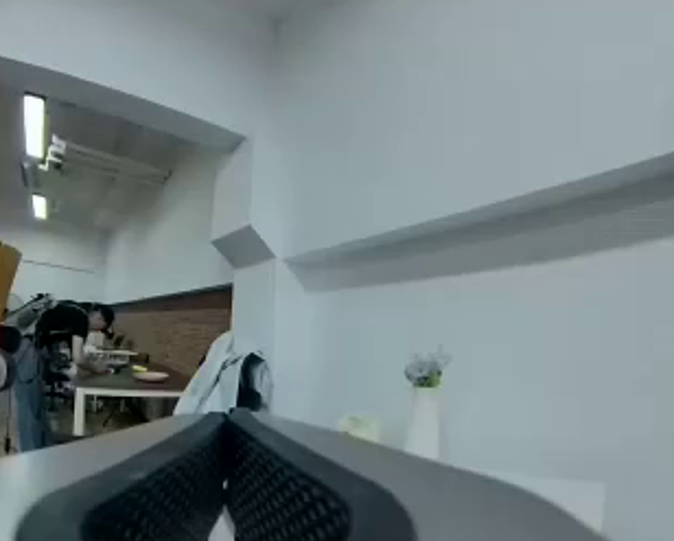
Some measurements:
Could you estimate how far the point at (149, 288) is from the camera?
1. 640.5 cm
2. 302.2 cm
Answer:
2.
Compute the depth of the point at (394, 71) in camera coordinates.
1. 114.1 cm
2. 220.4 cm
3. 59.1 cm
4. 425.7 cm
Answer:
1.
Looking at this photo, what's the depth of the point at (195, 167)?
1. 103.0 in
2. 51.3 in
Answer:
1.
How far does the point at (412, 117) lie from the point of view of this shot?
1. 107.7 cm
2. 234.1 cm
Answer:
1.
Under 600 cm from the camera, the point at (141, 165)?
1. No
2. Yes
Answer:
2.
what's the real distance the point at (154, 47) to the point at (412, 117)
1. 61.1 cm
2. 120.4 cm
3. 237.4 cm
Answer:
2.
